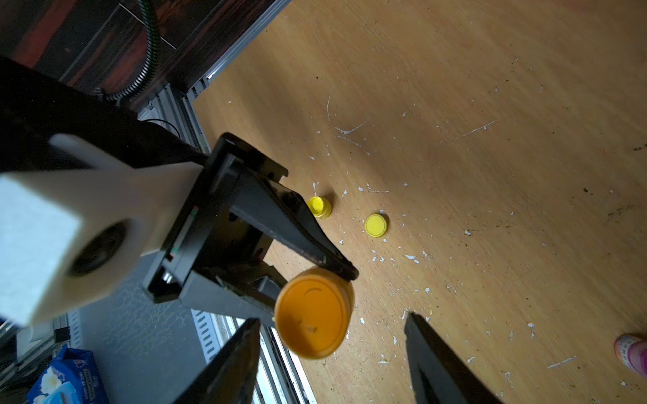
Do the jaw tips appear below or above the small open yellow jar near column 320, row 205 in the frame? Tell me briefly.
The jaw tips appear below the small open yellow jar near column 320, row 205 in the frame.
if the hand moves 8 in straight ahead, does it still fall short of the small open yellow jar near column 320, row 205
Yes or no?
Yes.
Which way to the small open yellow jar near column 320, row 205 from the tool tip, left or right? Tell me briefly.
Left, judging by the image.
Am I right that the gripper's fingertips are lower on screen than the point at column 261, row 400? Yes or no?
No.
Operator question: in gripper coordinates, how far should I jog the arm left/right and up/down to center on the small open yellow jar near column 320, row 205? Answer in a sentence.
It's 0.5 in left and 3.2 in down in the gripper's frame.
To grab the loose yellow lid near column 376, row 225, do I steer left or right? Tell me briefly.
That's right.
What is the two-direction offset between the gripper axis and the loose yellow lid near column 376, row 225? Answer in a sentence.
It's 2.8 in right and 3.8 in down in the gripper's frame.
